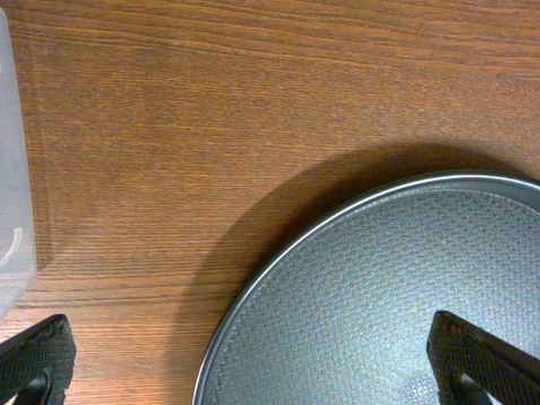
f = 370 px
Depth-wise, which is further back, the point at [42, 95] or the point at [402, 163]?
the point at [402, 163]
Depth-wise, which is further back, the point at [11, 97] or the point at [522, 34]?
the point at [522, 34]
Camera-to-point at [314, 91] range? A rough figure will do.
24 centimeters
Could you tell me how far apart the point at [42, 95] and the point at [402, 163] really are? A rough figure will do.
23 centimeters
What depth does the camera see the point at [360, 189] at? A rough figure will do.
26 centimeters
How far is the point at [11, 97] to the point at [314, 91]? A rough figure will do.
18 centimeters
How far is the point at [83, 208] from where the picture was taken? A rough figure will do.
22 centimeters
I need the actual distance from the point at [83, 208] to the point at [522, 34], not the on-screen one. A rough figure will do.
31 centimeters
